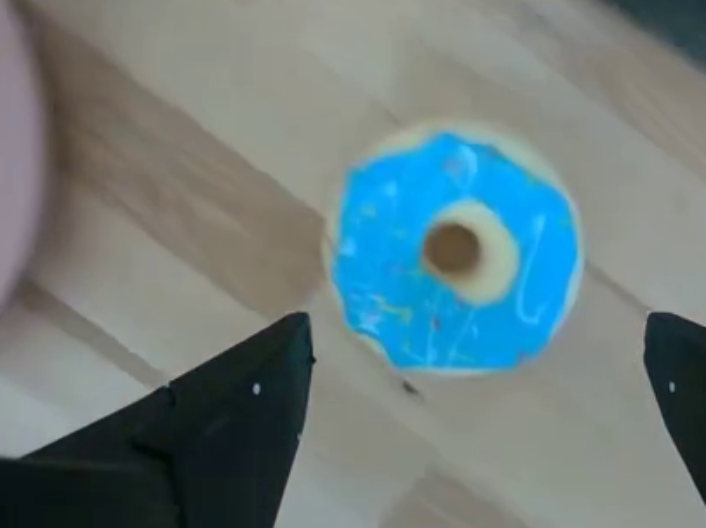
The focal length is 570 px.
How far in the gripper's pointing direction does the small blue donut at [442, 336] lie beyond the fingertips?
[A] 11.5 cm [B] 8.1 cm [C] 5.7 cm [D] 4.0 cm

C

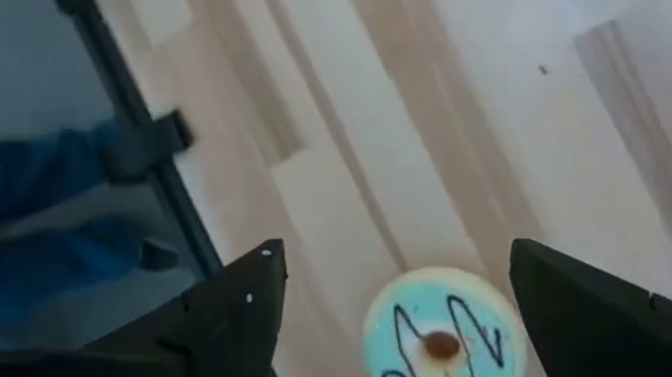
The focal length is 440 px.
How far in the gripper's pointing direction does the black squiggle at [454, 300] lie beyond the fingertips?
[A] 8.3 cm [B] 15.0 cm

A

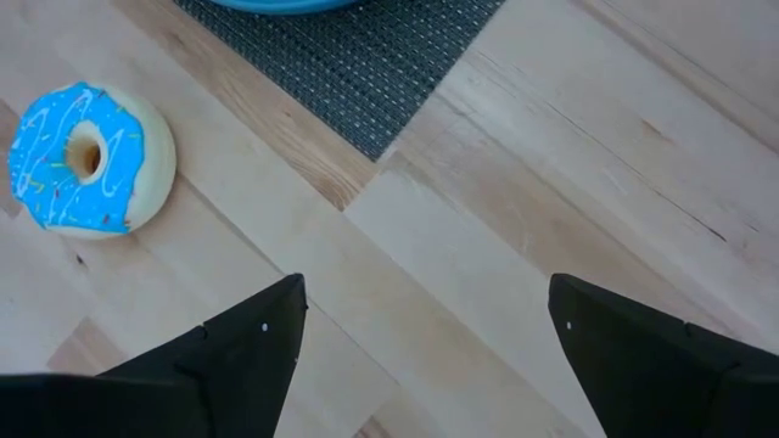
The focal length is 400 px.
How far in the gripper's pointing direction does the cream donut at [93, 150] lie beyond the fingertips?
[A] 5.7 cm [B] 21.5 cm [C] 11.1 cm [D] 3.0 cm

C

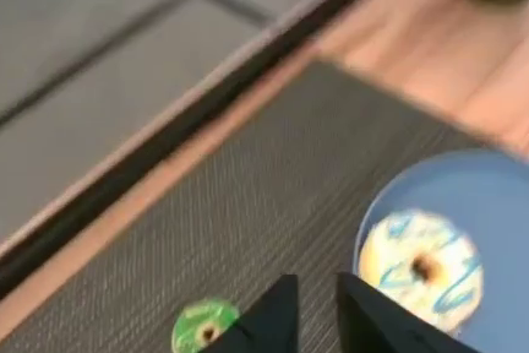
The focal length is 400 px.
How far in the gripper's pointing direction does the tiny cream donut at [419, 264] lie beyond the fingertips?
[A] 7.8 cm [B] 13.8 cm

B

